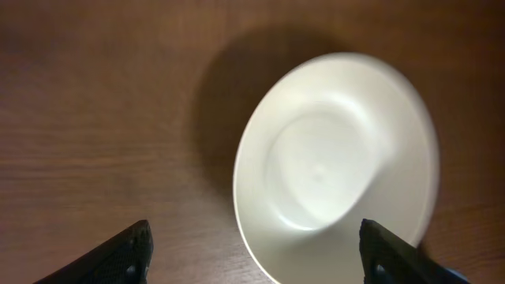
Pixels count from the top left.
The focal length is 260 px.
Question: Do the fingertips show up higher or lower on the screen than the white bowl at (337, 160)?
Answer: lower

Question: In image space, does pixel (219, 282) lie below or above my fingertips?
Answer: below

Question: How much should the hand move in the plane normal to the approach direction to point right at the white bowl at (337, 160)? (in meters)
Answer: right 0.091, then down 0.059

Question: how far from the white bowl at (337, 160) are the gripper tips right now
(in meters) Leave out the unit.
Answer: 0.198

